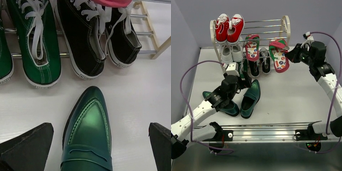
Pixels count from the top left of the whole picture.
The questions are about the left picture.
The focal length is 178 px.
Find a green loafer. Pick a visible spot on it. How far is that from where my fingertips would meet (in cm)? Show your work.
Where the fingertips would meet: at (100, 126), depth ≈ 14.9 cm
Green loafer: at (87, 145), depth ≈ 29.7 cm
Ahead = object depth − fingertip depth = 29.7 − 14.9 = 14.8 cm
Right of the fingertips ≈ -2.8 cm
Down from the fingertips ≈ 4.9 cm
Distance = √(ahead² + right² + down²) = √(14.8² + (-2.8)² + 4.9²) = 15.8 cm
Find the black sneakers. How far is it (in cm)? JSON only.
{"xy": [84, 36], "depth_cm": 34.0}
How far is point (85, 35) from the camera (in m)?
0.338
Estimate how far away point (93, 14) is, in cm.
32.9
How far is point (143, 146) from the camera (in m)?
0.410
